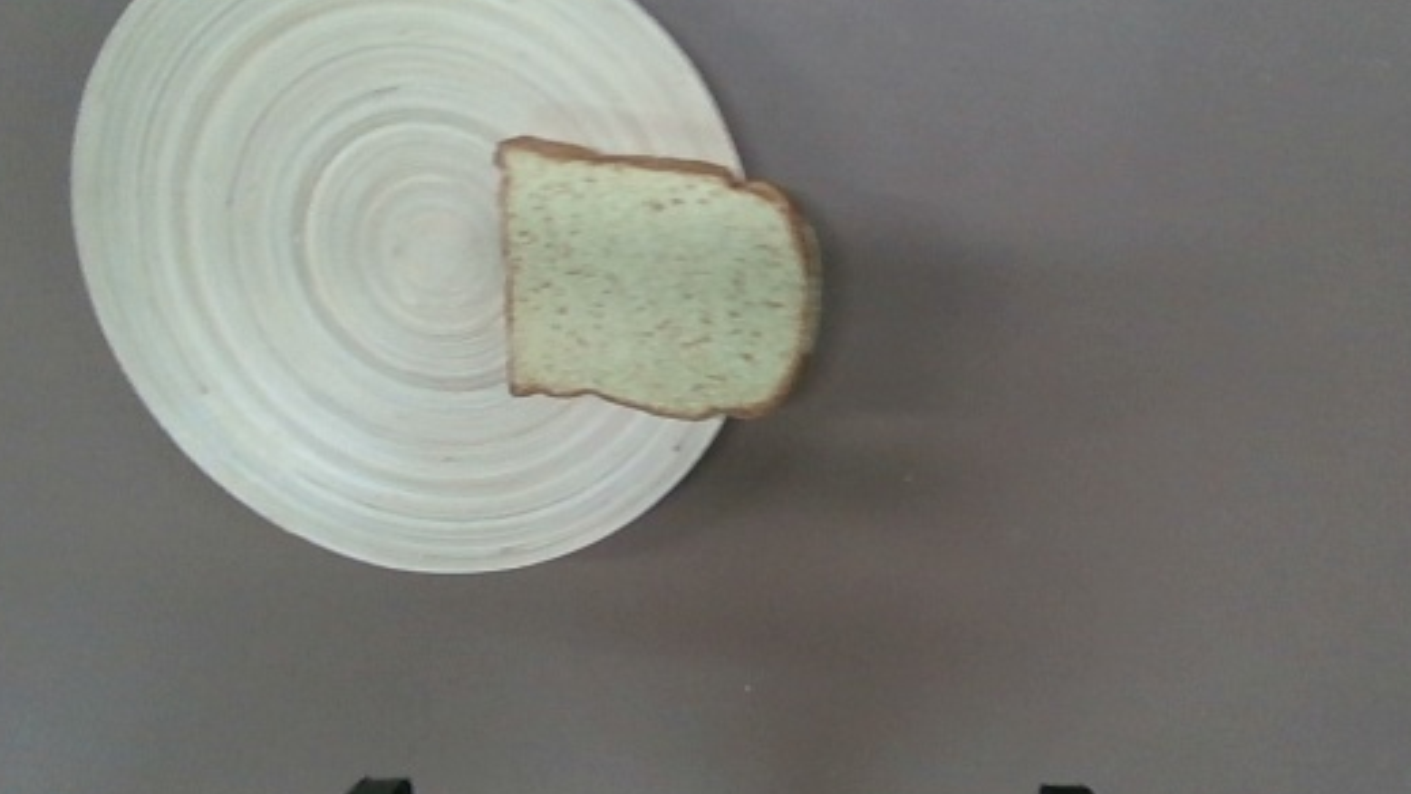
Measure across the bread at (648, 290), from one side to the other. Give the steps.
Real size ≈ 10.9 cm
Opposite edges: (632, 405), (668, 161)
Size in pixels = √((668 − 632)² + (405 − 161)²) = 247 px
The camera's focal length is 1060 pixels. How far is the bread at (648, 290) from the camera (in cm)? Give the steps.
Distance from the camera = focal length × real size ÷ size in pixels = 1060 × 10.9 ÷ 247 = 46.8 cm
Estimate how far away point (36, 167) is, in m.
0.493
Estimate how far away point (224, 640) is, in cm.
57.8
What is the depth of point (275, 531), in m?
0.556
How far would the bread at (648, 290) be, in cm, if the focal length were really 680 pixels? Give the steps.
Distance from the camera = focal length × real size ÷ size in pixels = 680 × 10.9 ÷ 247 = 30.0 cm
